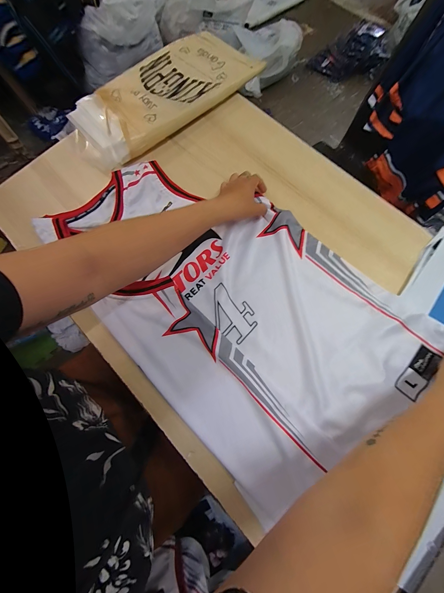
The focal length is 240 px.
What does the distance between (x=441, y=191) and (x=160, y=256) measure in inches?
31.58

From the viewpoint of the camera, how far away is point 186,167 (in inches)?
21.08

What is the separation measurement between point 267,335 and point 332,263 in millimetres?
184

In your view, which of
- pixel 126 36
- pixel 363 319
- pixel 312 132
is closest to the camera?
pixel 363 319

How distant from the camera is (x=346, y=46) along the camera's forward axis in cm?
164.0

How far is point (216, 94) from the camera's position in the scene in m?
0.547

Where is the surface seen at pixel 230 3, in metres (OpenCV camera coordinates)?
(0.049, -1.585, 1.380)

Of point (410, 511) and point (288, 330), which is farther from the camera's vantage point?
point (288, 330)

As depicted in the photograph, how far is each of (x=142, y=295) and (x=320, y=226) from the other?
0.383 m

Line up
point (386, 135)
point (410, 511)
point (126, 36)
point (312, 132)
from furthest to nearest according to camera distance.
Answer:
point (312, 132) > point (126, 36) > point (386, 135) > point (410, 511)

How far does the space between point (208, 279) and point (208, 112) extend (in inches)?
15.74

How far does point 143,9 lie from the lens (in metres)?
1.215

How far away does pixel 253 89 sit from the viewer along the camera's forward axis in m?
1.426

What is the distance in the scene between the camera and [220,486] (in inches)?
13.67

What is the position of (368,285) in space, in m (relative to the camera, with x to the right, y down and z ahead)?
(0.267, -0.018, 0.429)

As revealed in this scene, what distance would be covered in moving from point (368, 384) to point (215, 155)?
20.86 inches

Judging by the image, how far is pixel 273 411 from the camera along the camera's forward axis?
1.214 ft

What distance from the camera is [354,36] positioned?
162.0cm

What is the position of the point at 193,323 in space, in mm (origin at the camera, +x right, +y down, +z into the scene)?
(-50, 49, 423)

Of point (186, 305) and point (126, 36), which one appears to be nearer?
point (186, 305)

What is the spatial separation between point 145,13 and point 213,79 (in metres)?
1.167

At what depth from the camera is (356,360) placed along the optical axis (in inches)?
15.31

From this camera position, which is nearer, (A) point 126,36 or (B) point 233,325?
(B) point 233,325
